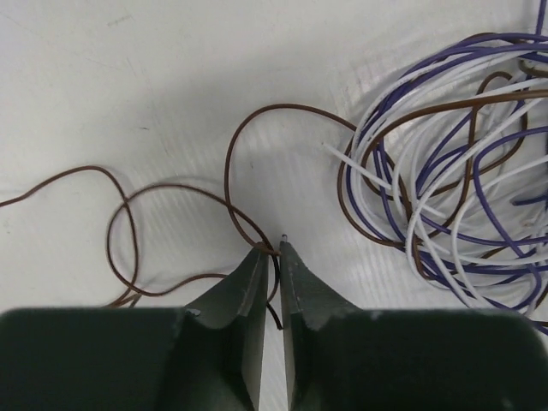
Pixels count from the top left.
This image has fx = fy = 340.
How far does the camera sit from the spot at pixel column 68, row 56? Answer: Roughly 136 millimeters from the viewpoint.
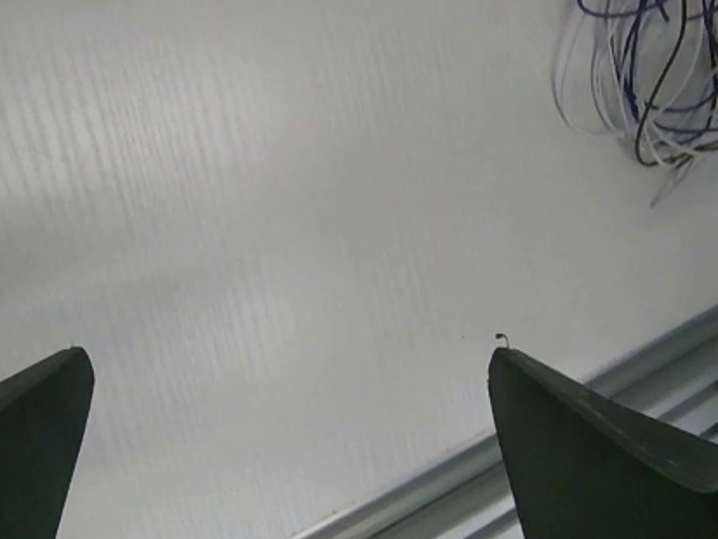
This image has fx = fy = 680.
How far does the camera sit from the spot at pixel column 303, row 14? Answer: Roughly 251 millimeters from the viewpoint.
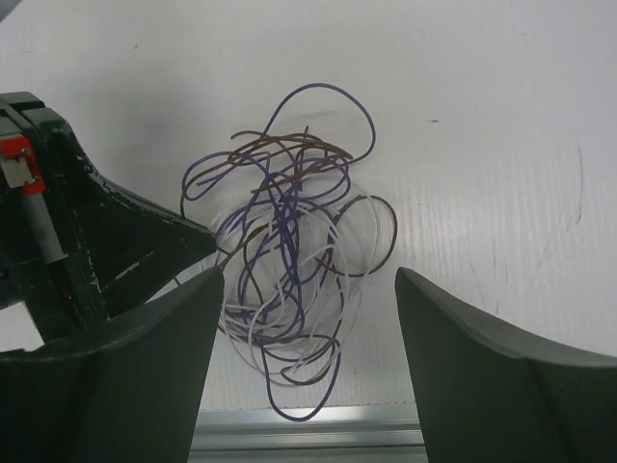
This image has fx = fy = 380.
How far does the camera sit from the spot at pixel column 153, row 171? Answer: Roughly 261 millimeters from the viewpoint.
